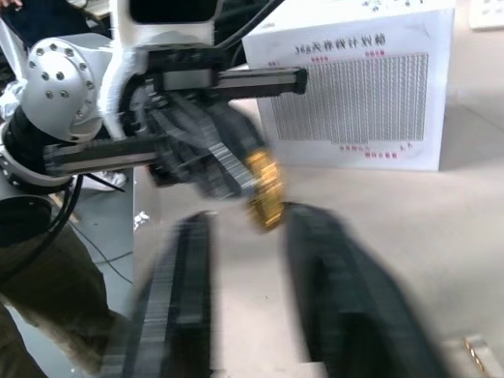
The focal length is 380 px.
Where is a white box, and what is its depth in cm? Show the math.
Position in the image: (372, 37)
Edge pixels: (249, 64), (447, 70)
Apparent span = sqrt((447 - 249)**2 + (70 - 64)**2) = 198 px
Physical span ~ 16.6 cm
Distance = focal length * physical span / apparent span = 380 * 16.6 / 198 = 31.9 cm
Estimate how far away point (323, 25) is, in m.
0.31
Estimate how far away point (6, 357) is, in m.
0.57
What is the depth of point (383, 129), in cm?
33.0
